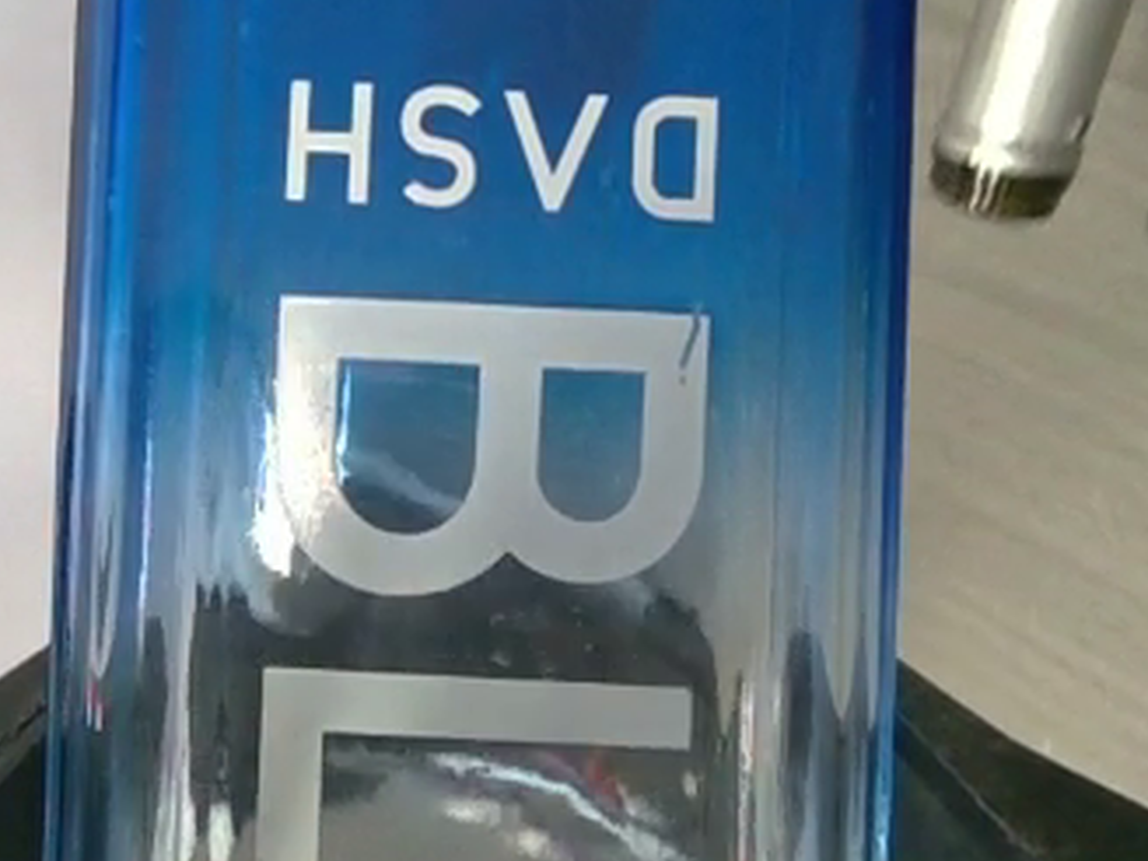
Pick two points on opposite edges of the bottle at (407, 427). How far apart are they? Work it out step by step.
True size ≈ 5.7 cm
Edge pixels: (65, 416), (898, 444)
Size in pixels = √((898 − 65)² + (444 − 416)²) = 833 px
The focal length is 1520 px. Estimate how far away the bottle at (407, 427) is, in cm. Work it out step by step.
Distance = focal length × true size / size in pixels = 1520 × 5.7 / 833 = 10.4 cm
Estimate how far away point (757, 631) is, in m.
0.103
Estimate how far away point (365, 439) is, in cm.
10.2
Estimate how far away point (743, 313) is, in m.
0.102
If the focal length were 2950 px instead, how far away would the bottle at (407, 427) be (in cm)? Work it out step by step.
Distance = focal length × true size / size in pixels = 2950 × 5.7 / 833 = 20.2 cm
